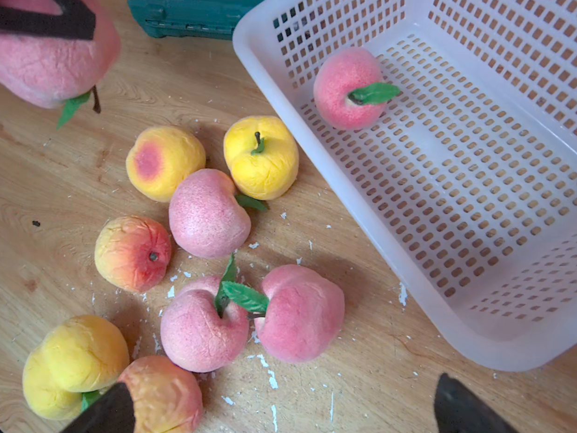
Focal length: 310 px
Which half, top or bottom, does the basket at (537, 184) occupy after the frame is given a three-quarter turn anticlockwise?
Bottom
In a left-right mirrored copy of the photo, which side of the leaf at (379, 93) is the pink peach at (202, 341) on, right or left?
Right
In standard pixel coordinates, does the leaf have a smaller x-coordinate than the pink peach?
No
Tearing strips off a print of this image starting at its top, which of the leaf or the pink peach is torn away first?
The leaf
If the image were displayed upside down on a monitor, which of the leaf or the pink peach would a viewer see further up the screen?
The pink peach
